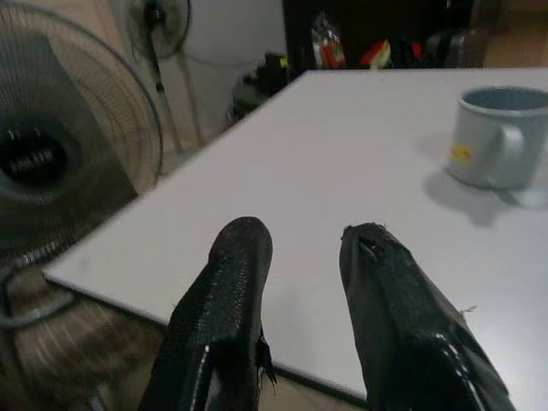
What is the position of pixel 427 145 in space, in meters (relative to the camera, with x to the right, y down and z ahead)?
(0.168, -0.067, 0.387)

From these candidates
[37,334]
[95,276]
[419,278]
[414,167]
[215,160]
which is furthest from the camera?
[37,334]

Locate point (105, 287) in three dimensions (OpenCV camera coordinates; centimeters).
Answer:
(-13.5, 6.4, 27.8)

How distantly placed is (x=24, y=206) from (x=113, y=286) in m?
0.453

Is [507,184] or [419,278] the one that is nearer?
[419,278]

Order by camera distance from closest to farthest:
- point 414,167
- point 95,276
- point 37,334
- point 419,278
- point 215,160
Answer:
point 419,278
point 95,276
point 414,167
point 215,160
point 37,334

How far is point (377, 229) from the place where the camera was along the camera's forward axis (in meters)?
0.087

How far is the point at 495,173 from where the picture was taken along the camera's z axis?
30.9 centimetres

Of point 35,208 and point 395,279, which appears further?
point 35,208

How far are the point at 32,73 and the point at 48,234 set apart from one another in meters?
0.333

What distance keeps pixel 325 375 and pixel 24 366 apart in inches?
23.54

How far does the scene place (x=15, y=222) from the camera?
63.5cm

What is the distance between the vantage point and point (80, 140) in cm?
59.5

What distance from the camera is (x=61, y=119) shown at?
571 millimetres

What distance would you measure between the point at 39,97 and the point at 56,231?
301 mm

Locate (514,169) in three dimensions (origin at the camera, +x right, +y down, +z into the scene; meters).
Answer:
(0.208, -0.032, 0.303)

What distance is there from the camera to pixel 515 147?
0.955 feet

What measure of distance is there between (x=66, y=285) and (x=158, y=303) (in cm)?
9.2

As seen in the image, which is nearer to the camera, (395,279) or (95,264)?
(395,279)

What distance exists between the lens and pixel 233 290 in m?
0.065

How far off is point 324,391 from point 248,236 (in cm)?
15.1

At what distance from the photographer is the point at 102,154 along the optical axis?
0.646 m

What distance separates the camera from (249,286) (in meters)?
0.067
